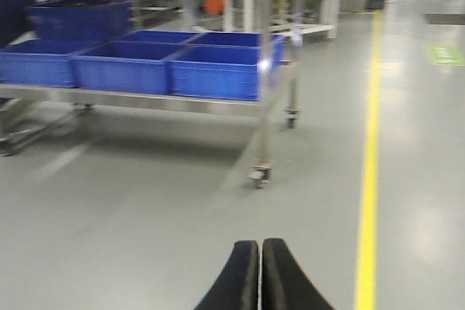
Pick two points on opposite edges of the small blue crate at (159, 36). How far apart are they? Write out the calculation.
Actual size ≈ 38.6 cm
Endpoints: (125, 35), (192, 38)
Apparent size = √((192 - 125)² + (38 - 35)²) = 67 px
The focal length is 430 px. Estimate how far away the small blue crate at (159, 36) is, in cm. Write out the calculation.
Distance = focal length × actual size / apparent size = 430 × 38.6 / 67 = 247.7 cm
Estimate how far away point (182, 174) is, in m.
2.102
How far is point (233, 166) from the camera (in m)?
2.166
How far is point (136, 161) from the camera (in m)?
2.235
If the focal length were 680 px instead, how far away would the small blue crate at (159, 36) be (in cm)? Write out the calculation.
Distance = focal length × actual size / apparent size = 680 × 38.6 / 67 = 391.8 cm
